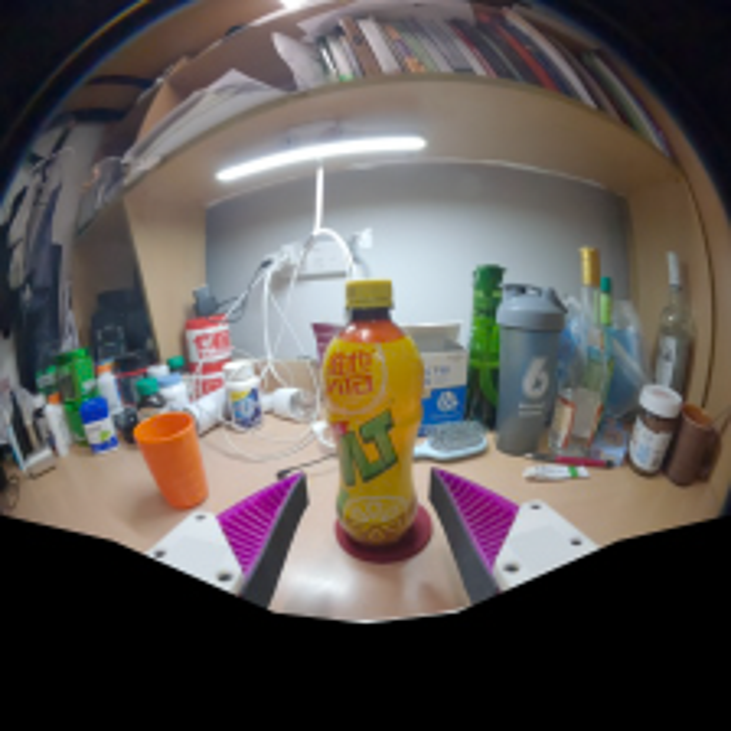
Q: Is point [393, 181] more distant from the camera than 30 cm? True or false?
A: true
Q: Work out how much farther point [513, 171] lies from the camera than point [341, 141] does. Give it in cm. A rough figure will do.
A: 17 cm
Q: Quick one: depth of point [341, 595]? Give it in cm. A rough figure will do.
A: 16 cm
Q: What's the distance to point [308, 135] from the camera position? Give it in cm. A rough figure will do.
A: 28 cm
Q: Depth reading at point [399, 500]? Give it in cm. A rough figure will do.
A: 18 cm
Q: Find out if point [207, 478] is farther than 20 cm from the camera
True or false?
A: true
